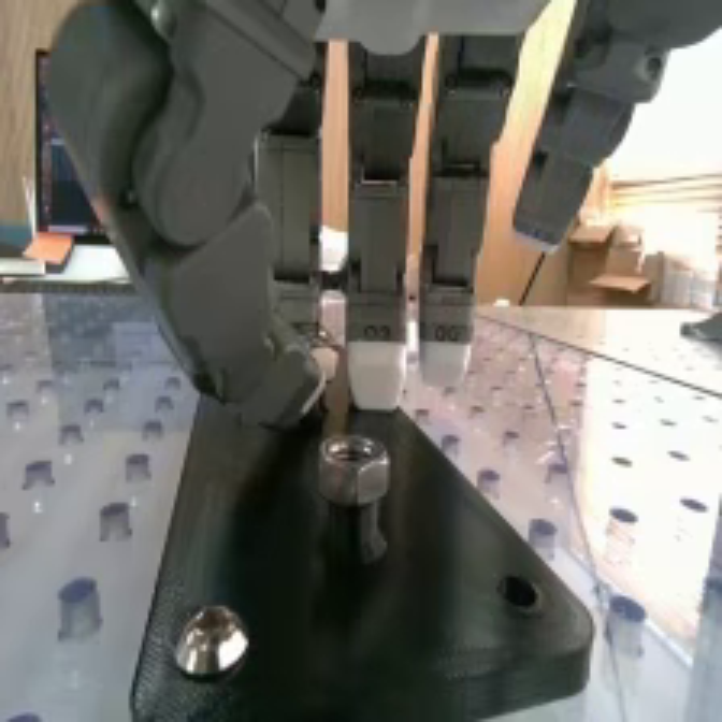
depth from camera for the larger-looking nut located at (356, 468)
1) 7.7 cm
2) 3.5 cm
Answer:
1
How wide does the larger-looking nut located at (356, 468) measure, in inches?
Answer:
0.5 in
